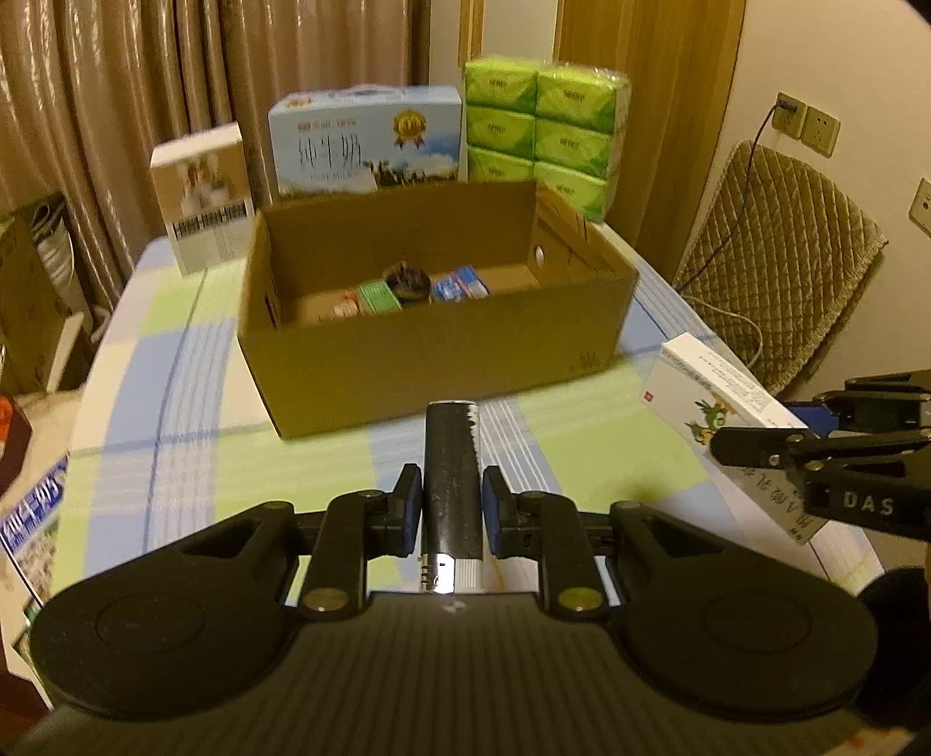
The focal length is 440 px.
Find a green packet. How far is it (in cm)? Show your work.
Position in the image: (378, 295)
Edges: (357, 301), (393, 294)
Apparent size = sqrt((393 - 357)**2 + (301 - 294)**2) = 37 px
Real size ~ 3.7 cm
Depth = focal length * real size / apparent size = 440 * 3.7 / 37 = 44.0 cm
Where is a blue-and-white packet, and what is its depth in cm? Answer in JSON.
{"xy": [463, 285], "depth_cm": 45.2}
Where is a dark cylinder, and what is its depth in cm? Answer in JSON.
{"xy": [452, 482], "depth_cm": 15.1}
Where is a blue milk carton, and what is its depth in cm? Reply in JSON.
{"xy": [367, 142], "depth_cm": 53.7}
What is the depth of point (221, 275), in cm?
54.5
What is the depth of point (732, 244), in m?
0.81
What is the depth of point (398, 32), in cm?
108.5
